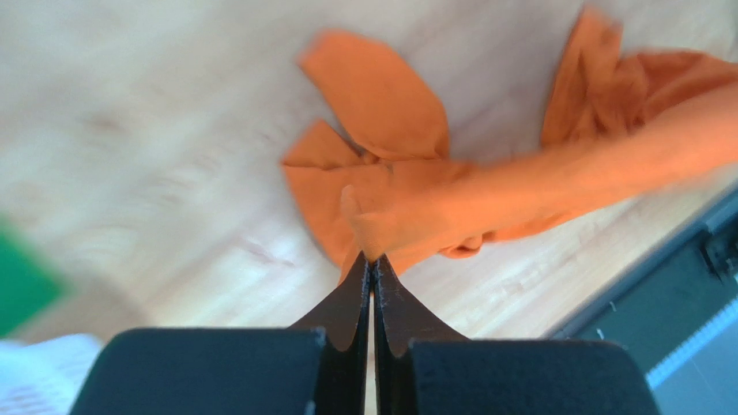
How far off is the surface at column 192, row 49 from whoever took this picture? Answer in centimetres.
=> About 33.7 centimetres
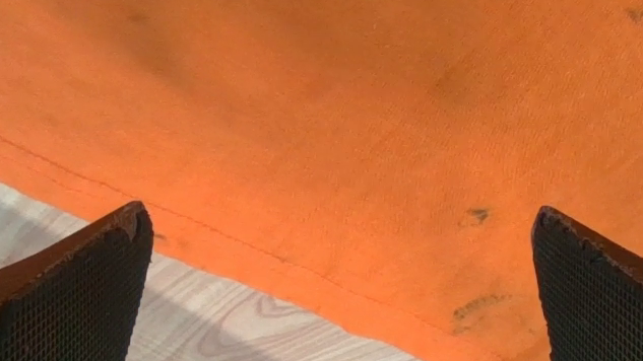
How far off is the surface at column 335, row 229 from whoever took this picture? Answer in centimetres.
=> About 21.4 centimetres
